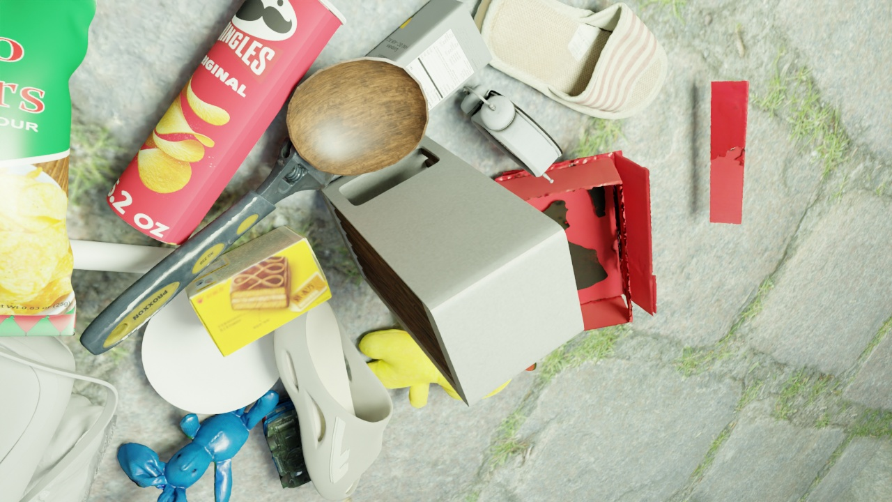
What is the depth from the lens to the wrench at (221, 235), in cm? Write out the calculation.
Opposite edges: (96, 353), (308, 163)
True span across the line of sight ≈ 23.3 cm
Span in pixels = √((308 - 96)² + (353 - 163)²) = 285 px
Focal length ≈ 640 px
Depth = focal length · true span / span in pixels = 640 · 23.3 / 285 = 52.3 cm
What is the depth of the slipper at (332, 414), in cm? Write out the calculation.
Opposite edges: (298, 317), (349, 495)
True span across the line of sight ≈ 19.4 cm
Span in pixels = √((349 - 298)² + (495 - 317)²) = 185 px
Depth = focal length · true span / span in pixels = 640 · 19.4 / 185 = 67.1 cm
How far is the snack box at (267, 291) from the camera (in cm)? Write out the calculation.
Opposite edges: (199, 319), (315, 255)
True span across the line of sight ≈ 11.7 cm
Span in pixels = √((315 - 199)² + (319 - 255)²) = 132 px
Depth = focal length · true span / span in pixels = 640 · 11.7 / 132 = 56.7 cm
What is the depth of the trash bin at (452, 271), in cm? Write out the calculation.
Opposite edges: (402, 159), (539, 361)
True span across the line of sight ≈ 21.6 cm
Span in pixels = √((539 - 402)² + (361 - 159)²) = 244 px
Depth = focal length · true span / span in pixels = 640 · 21.6 / 244 = 56.7 cm
